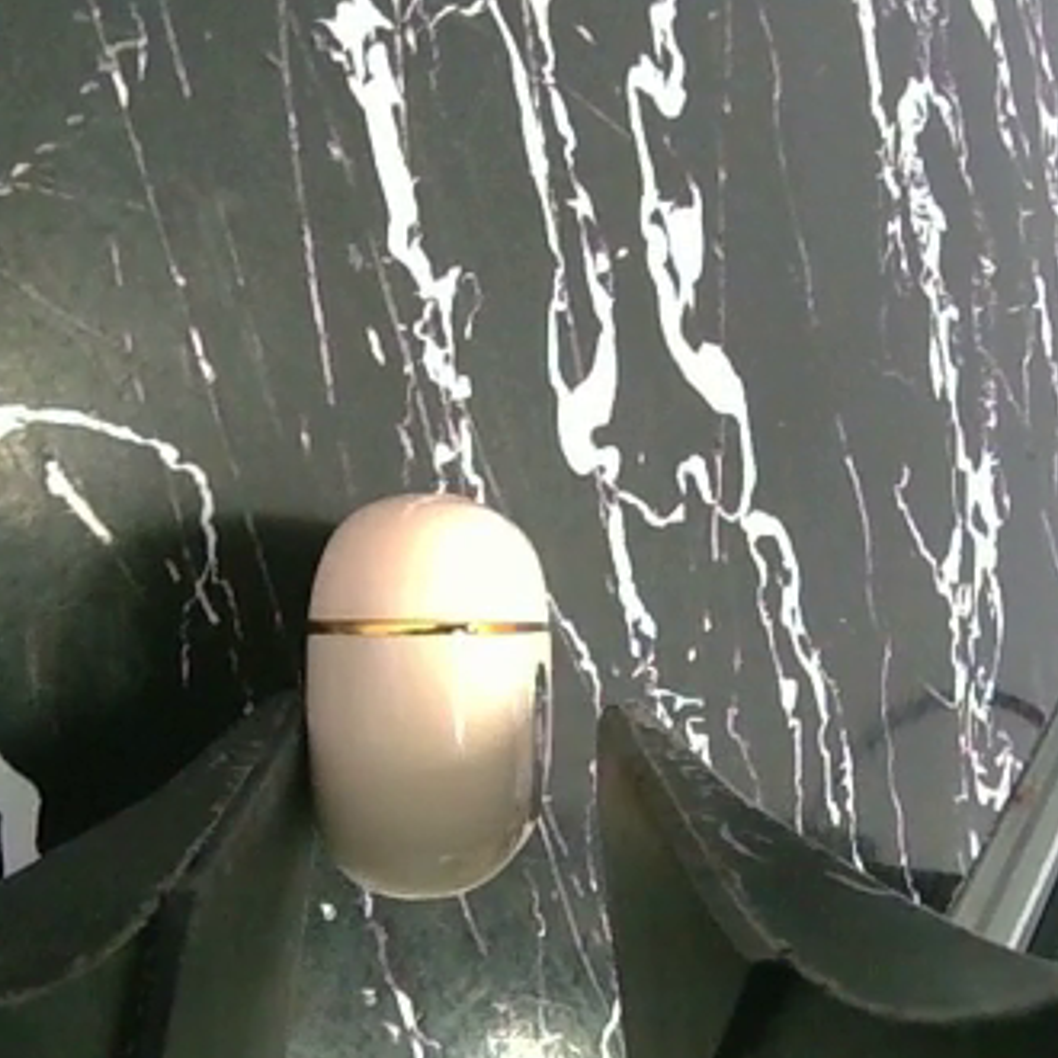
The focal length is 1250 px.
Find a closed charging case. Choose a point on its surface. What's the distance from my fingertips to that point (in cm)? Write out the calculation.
Where the fingertips would meet: at (453, 729), depth ≈ 14.9 cm
Closed charging case: at (434, 700), depth ≈ 12.5 cm
Ahead = object depth - fingertip depth = 12.5 - 14.9 = -2.4 cm
Right of the fingertips ≈ -0.2 cm
Down from the fingertips ≈ -0.6 cm
Straight-line distance = √(ahead² + right² + down²) = √((-2.4)² + (-0.2)² + (-0.6)²) = 2.5 cm
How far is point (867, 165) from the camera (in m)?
0.306
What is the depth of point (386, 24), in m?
0.172
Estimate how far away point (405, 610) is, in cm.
12.5
